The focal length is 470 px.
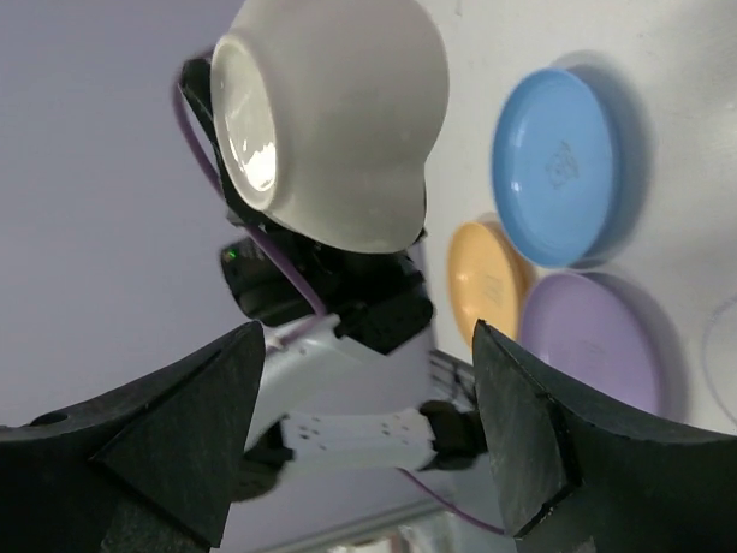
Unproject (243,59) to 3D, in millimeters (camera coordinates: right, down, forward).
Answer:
(-34, -60, 130)

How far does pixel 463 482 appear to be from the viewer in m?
0.866

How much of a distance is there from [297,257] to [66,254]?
67.4 cm

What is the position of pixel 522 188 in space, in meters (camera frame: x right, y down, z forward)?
(0.179, -0.103, 0.543)

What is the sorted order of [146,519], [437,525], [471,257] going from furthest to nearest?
[437,525] > [471,257] > [146,519]

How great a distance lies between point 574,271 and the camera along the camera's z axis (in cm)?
49.0

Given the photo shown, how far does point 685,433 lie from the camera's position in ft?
0.204

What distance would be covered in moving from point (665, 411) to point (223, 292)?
2.298 feet

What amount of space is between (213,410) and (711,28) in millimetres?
396

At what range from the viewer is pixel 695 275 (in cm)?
35.3

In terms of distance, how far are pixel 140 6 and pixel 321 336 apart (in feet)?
2.524

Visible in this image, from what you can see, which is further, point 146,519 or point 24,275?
point 24,275

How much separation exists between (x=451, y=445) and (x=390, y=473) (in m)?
0.396

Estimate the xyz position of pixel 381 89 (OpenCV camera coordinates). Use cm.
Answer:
(0.4, -4.9, 12.4)

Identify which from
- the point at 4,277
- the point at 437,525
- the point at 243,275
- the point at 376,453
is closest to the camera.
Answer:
the point at 243,275

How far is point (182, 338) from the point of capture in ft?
2.764

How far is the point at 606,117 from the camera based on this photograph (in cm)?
38.7

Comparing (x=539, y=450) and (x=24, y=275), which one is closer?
(x=539, y=450)

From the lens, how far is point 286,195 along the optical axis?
137 millimetres

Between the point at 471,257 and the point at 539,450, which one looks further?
the point at 471,257

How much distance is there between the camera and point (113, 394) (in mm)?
91

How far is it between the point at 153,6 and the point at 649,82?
813mm

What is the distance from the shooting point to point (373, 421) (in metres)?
0.572
